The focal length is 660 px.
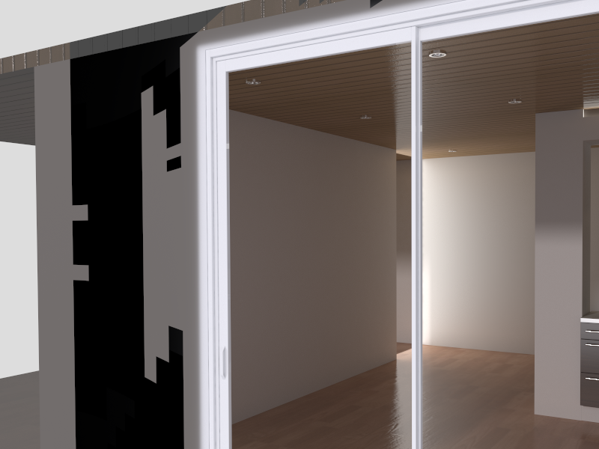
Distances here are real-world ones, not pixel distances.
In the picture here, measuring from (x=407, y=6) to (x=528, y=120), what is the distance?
12.6ft

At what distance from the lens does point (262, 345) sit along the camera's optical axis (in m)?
6.05

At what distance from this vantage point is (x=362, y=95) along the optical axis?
16.8ft

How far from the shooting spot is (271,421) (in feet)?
18.8

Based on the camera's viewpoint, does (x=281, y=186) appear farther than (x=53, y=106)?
Yes

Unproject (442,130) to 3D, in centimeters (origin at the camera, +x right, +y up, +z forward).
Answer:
(148, 97, 690)

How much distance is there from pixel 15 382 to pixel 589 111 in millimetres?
6487

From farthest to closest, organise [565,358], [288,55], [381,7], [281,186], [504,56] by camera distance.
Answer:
[281,186], [565,358], [504,56], [288,55], [381,7]

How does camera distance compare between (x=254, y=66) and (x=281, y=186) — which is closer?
(x=254, y=66)

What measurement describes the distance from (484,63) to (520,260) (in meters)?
5.24

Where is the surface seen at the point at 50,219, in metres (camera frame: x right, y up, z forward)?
(-1.54, 0.03, 4.16)

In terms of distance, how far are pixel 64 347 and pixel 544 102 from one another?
13.4 feet

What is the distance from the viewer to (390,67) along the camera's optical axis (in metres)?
4.26

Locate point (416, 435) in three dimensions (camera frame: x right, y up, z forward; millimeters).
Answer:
(513, -925, 2862)

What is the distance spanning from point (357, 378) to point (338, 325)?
0.69 metres

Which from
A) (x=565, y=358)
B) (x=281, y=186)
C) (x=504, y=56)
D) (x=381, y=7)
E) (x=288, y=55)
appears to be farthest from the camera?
(x=281, y=186)

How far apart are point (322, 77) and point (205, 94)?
1.27 m

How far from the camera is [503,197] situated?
897 cm

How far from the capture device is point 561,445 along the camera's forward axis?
5006 mm

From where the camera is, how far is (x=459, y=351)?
9019mm

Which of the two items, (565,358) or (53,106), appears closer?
(53,106)

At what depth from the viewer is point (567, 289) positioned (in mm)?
5744

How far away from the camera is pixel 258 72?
440 cm
